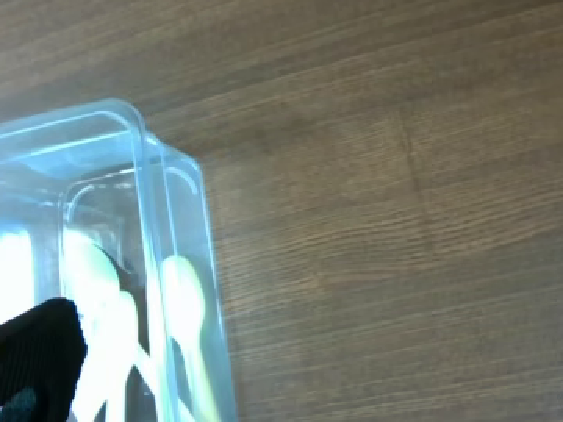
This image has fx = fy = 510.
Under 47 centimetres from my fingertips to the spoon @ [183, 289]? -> Yes
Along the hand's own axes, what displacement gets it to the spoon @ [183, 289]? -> Left 9.5 centimetres, down 15.7 centimetres, forward 19.0 centimetres
